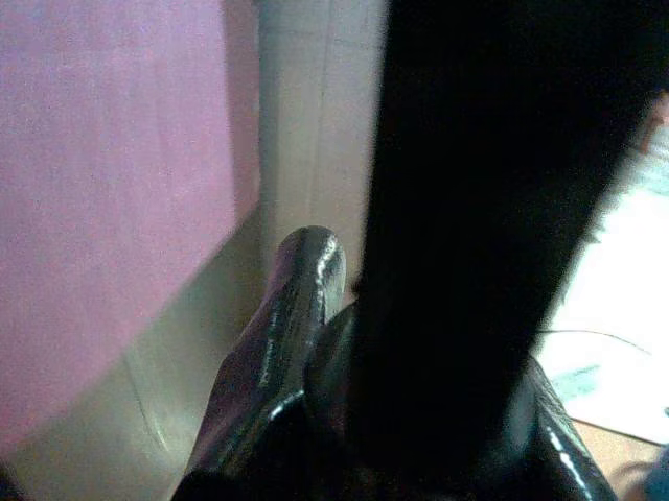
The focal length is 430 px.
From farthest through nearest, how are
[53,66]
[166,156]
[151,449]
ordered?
1. [151,449]
2. [166,156]
3. [53,66]

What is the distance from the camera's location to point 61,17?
0.335 metres

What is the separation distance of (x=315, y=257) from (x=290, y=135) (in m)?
0.794

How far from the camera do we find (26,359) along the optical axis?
14.22 inches

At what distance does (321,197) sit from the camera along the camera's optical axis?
0.894 metres

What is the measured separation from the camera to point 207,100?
1.852 ft

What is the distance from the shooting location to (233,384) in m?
0.063

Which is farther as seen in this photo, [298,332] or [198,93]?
[198,93]

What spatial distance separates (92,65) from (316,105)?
1.557 feet

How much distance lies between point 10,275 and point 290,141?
589 millimetres

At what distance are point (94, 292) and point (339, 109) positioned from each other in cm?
53.4

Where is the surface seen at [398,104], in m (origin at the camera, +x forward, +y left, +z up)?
(0.052, -0.007, 0.017)

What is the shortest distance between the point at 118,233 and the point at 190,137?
166 mm

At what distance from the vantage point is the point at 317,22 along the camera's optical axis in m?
0.721

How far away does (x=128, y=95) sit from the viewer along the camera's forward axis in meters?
0.417

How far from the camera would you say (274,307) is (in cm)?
7.3

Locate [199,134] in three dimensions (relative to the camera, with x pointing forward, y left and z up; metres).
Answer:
(0.561, 0.184, 0.150)

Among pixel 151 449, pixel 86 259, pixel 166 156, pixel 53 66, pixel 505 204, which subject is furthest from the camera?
pixel 151 449

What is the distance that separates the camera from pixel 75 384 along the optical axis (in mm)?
425

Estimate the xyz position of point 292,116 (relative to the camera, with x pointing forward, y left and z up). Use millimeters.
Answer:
(823, 89, 255)

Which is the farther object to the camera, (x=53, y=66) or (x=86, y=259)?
(x=86, y=259)

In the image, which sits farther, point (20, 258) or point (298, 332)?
point (20, 258)
